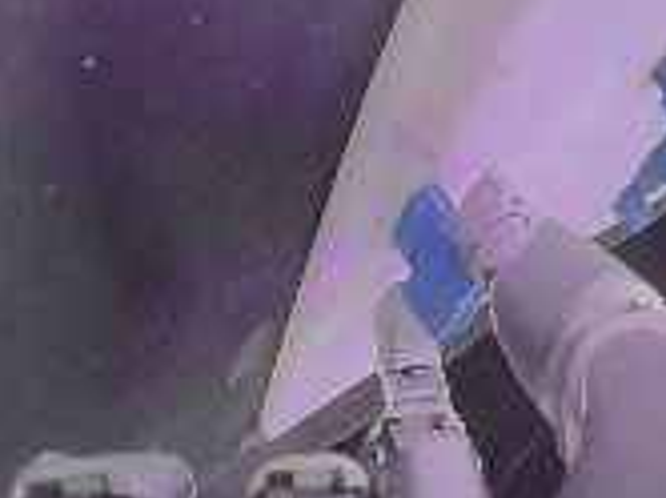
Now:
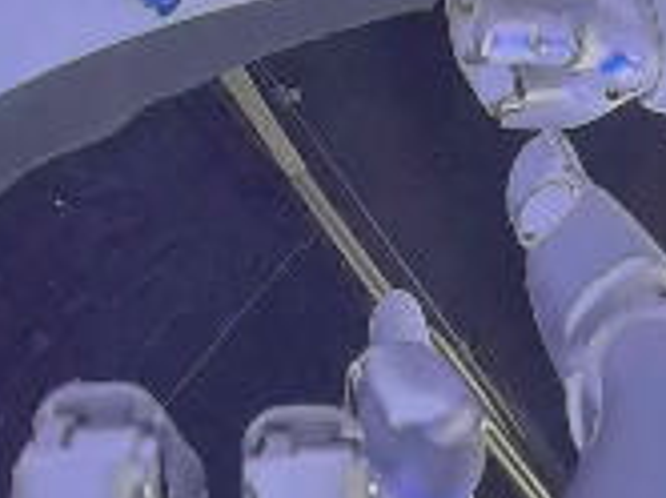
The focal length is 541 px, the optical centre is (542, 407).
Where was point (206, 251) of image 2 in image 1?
[501, 391]
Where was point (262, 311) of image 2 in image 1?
[546, 451]
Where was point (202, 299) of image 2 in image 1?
[495, 435]
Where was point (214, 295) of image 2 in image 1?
[505, 432]
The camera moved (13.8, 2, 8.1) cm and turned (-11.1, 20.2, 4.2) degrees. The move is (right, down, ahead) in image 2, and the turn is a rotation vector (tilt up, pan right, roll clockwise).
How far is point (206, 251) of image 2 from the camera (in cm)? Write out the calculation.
In image 1: (501, 391)
Lens distortion: too large to triangulate
Depth by eye: about 73.9 cm
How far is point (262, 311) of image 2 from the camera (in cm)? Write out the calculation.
In image 1: (546, 451)
Lens distortion: too large to triangulate
Depth by eye: about 83.2 cm
